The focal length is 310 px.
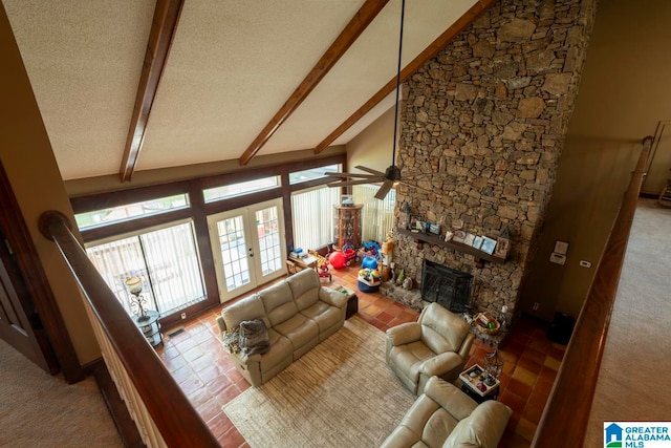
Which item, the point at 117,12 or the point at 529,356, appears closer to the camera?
the point at 117,12

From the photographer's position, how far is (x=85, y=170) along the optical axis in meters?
3.92

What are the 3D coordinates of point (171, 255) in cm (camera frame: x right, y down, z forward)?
(-280, 54, 522)

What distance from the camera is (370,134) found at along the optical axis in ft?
23.5

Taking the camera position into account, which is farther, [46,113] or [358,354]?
[358,354]

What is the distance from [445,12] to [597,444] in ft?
14.5

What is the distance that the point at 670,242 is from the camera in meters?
2.73

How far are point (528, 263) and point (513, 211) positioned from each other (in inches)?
39.5

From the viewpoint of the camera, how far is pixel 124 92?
298cm

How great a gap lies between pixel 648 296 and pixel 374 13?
3.30 meters

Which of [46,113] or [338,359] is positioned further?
[338,359]

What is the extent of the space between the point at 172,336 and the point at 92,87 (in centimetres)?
406

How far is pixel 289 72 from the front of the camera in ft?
12.2

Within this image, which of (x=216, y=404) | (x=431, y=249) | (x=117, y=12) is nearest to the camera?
(x=117, y=12)

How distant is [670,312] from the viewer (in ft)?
5.92

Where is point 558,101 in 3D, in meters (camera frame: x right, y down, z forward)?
(2.85, -1.57, 3.93)

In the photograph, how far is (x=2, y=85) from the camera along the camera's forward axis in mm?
1349

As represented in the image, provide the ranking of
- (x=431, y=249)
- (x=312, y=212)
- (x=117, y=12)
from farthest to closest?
1. (x=312, y=212)
2. (x=431, y=249)
3. (x=117, y=12)

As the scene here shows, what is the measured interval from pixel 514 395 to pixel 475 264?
1.93 m

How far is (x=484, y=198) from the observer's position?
4.89m

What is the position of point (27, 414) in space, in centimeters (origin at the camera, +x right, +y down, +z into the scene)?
(-149, 93, 149)

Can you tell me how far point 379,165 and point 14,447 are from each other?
268 inches

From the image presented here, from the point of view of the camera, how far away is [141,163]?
4.32 metres
